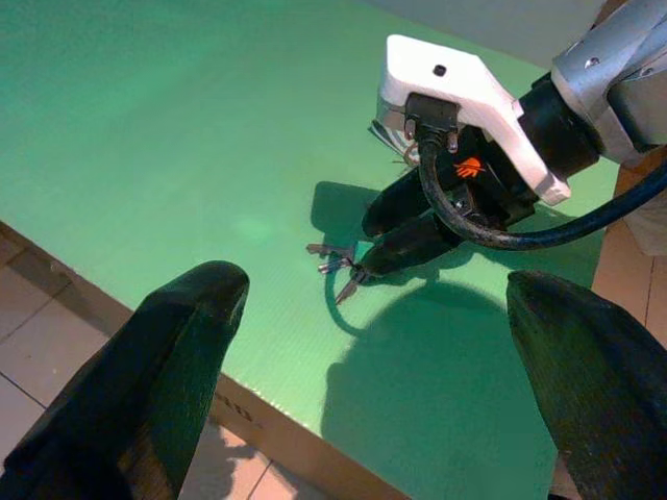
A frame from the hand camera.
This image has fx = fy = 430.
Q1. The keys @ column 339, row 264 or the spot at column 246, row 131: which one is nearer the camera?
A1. the keys @ column 339, row 264

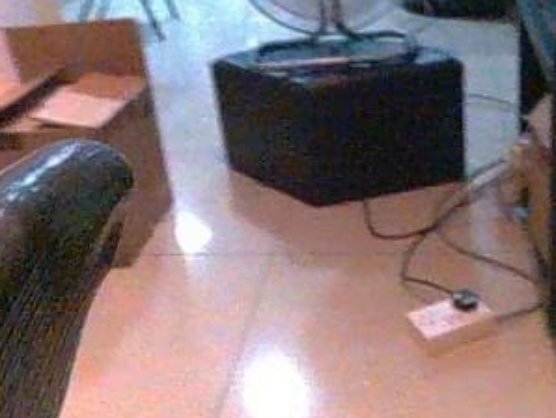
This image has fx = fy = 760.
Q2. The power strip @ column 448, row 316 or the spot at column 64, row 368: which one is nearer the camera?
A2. the spot at column 64, row 368

